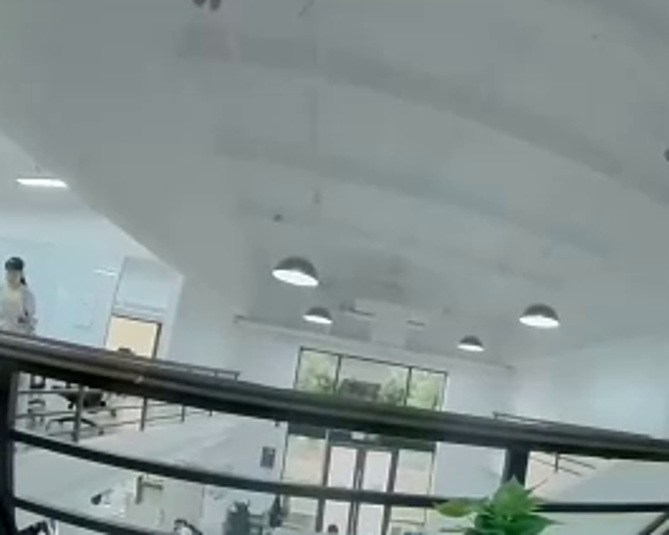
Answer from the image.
The spot at pixel (347, 319) — depth in cm?
Answer:
That's 702 centimeters.
Estimate depth: the spot at pixel (238, 89). [cm]
Answer:
414 centimeters, roughly.
what is distance of the spot at pixel (276, 511) to the camera
[cm]
Answer:
656 centimeters from the camera.
